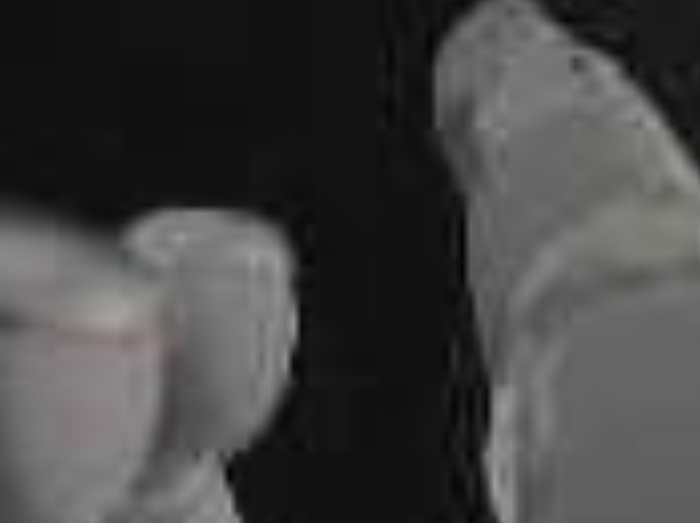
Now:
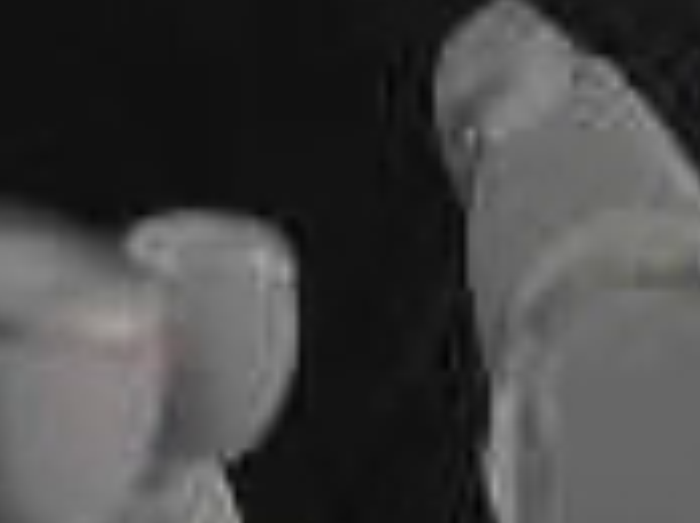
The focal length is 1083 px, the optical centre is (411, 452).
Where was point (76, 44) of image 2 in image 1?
[100, 101]
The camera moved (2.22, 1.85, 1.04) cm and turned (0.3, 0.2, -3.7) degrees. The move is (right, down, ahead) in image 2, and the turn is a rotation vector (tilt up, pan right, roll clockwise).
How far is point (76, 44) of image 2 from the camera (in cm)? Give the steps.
In image 1: (100, 101)
Lens distortion: too large to triangulate
Depth by eye ≈ 62.5 cm
